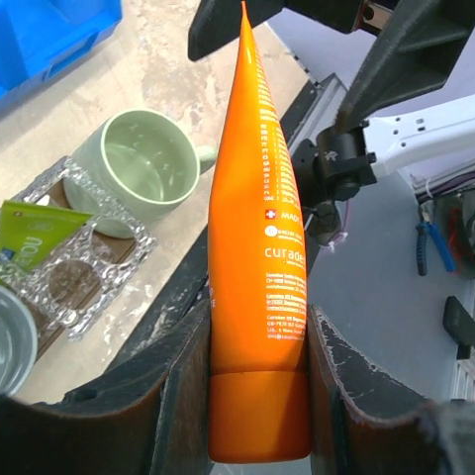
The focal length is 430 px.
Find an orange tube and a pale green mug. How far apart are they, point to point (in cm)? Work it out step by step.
Orange tube: pixel (259, 415), depth ≈ 4.0 cm
Pale green mug: pixel (141, 158), depth ≈ 44.5 cm
Offset in the image plane ≈ 17.9 cm
Depth offset = 44.5 − 4.0 = 40.5 cm
Distance = √(offset in the image plane² + depth offset²) = √(17.9² + 40.5²) = 44.3 cm
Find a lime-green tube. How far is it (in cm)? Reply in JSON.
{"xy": [36, 227], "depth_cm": 25.3}
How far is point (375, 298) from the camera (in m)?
0.699
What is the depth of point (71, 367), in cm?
38.5
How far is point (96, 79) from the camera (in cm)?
48.2
